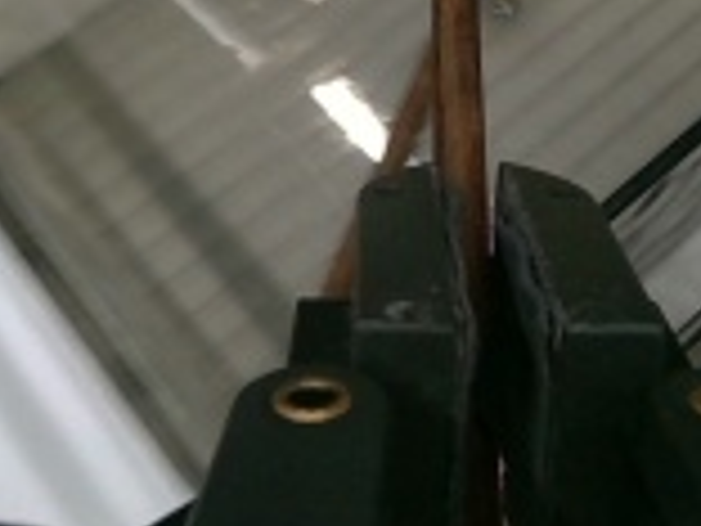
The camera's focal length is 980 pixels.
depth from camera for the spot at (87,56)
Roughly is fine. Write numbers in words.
twenty-six centimetres
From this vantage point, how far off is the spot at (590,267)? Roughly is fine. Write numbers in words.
eight centimetres
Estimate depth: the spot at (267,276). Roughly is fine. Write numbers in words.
twenty-three centimetres
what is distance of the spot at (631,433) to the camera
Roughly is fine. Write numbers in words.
seven centimetres
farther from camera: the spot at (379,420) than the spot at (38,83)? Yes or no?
no
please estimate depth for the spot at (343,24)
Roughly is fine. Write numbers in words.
twenty-six centimetres
